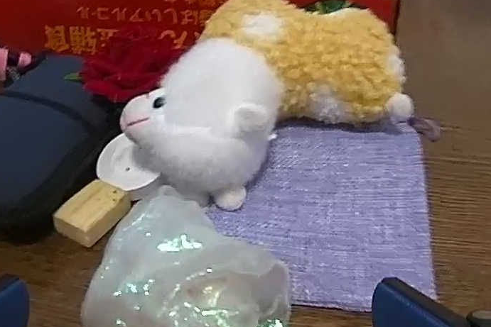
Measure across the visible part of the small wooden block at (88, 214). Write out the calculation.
Actual span ≈ 3.3 cm
Endpoints: (65, 236), (118, 188)
Span in pixels = √((118 - 65)² + (236 - 188)²) = 72 px
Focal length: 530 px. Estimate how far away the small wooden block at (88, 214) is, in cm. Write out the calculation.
Distance = focal length × actual span / span in pixels = 530 × 3.3 / 72 = 24.3 cm
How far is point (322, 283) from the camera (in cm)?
20.0
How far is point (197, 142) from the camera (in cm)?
20.7
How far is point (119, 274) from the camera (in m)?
0.153
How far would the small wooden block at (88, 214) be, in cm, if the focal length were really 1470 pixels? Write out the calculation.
Distance = focal length × actual span / span in pixels = 1470 × 3.3 / 72 = 67.4 cm
